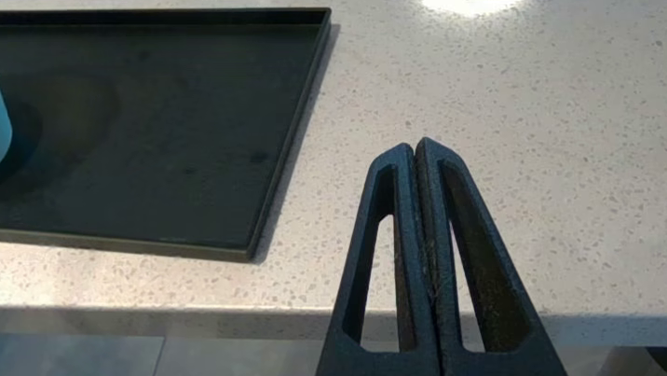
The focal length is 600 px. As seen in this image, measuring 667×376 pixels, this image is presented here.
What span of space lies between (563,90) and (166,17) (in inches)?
13.27

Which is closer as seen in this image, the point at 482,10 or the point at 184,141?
the point at 184,141

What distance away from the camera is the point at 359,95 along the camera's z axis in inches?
17.46

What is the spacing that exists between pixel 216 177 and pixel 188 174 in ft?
0.070

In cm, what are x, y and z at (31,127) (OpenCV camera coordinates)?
(-23.1, -4.6, 47.0)

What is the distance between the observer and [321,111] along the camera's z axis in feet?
1.440

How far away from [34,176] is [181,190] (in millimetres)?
115

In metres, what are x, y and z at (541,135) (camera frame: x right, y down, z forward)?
(0.139, -0.035, 0.391)

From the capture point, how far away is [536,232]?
343mm

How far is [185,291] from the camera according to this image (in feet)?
1.167

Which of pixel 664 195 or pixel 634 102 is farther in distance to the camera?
pixel 634 102

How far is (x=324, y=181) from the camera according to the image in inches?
15.52

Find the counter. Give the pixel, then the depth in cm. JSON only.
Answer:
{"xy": [606, 129], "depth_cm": 38.6}

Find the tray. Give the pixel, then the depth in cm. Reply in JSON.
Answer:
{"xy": [161, 129], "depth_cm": 44.7}

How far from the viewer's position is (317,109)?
0.441 meters

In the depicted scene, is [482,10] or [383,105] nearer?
[383,105]

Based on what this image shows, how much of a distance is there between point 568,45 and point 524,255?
199mm

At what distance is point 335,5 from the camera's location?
52.5 centimetres

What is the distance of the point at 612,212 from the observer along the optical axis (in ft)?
1.124
